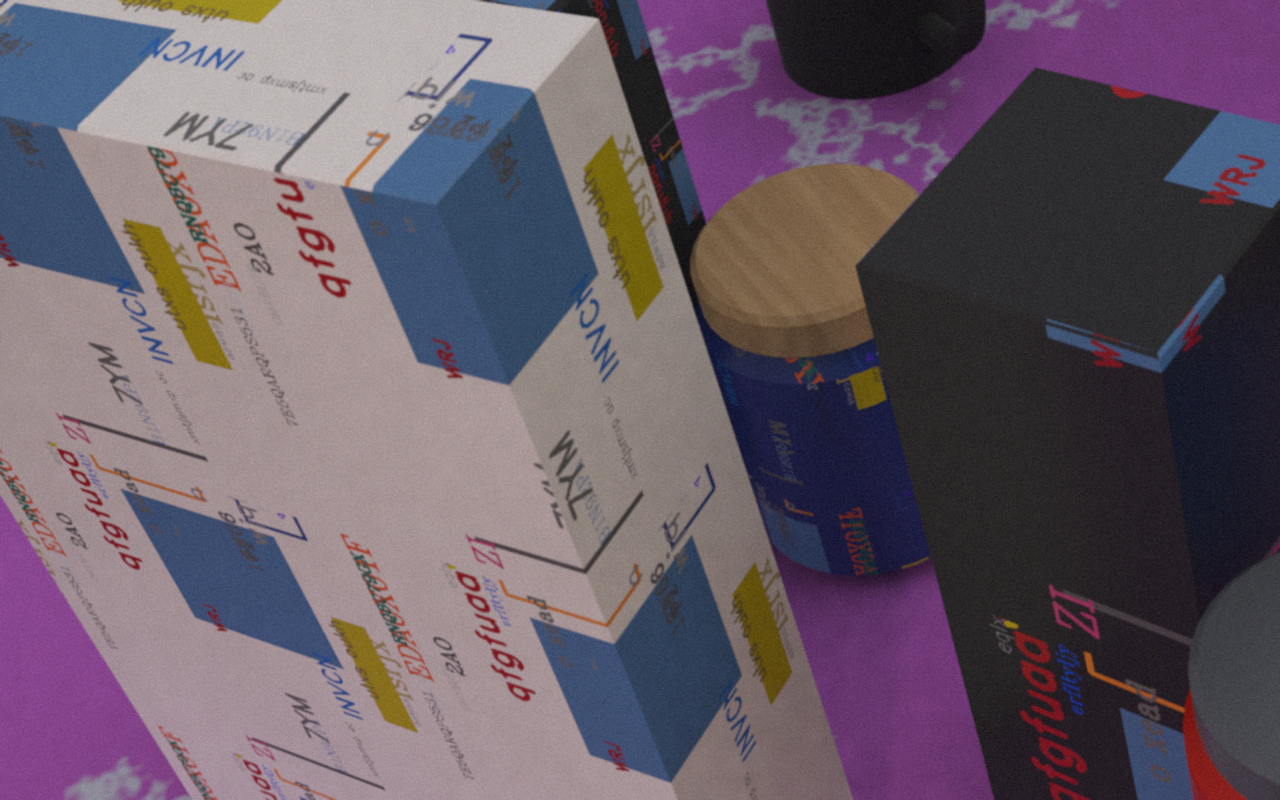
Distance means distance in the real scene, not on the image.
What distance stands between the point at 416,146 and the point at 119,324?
11.0 centimetres

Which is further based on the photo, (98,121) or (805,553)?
(805,553)

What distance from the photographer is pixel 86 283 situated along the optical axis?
49.2cm

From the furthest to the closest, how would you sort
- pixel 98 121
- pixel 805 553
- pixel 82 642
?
pixel 82 642, pixel 805 553, pixel 98 121

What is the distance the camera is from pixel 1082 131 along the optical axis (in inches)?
19.26

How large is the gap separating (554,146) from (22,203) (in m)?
0.122

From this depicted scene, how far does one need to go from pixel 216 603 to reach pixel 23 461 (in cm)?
5.8

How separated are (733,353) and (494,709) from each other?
14.8 cm

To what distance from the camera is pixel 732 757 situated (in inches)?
20.93

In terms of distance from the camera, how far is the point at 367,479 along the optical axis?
19.17 inches

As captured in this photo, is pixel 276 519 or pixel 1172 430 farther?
pixel 276 519

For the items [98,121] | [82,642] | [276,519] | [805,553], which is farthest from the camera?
[82,642]

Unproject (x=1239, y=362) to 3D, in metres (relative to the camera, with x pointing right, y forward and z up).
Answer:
(0.117, 0.465, 0.007)

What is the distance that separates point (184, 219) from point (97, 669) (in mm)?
324

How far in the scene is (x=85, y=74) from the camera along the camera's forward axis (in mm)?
463

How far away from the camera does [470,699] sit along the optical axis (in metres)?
0.535

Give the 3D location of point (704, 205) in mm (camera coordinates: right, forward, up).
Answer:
(22, 832, 68)

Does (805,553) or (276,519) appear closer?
(276,519)

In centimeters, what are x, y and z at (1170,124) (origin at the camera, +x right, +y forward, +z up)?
(10.7, 48.4, 5.6)

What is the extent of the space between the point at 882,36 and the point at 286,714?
0.356 m

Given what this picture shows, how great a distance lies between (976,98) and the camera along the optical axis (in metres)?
0.836

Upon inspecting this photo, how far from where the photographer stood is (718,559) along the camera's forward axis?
50.8 cm

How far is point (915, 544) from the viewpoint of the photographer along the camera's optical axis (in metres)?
0.673
